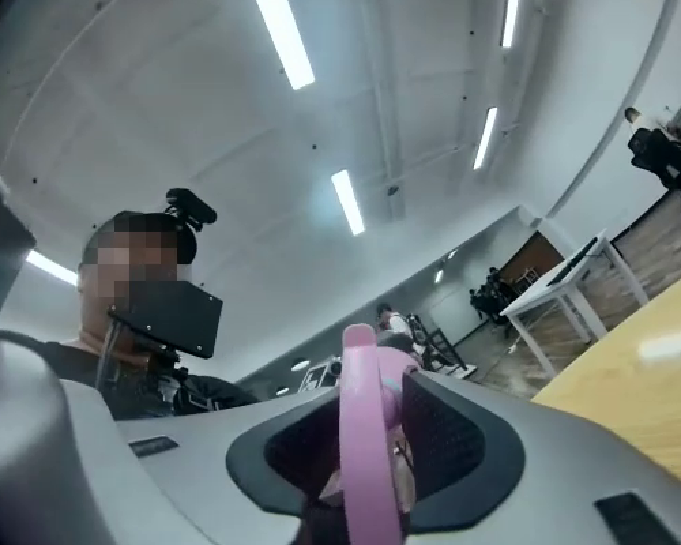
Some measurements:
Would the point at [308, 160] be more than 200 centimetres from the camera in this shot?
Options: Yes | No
Yes
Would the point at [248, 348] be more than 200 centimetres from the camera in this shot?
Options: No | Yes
Yes
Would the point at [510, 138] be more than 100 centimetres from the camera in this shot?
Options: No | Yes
Yes
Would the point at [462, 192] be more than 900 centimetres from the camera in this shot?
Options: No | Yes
No
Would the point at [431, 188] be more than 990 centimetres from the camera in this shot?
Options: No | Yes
No
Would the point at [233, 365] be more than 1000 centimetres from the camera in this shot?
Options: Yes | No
No
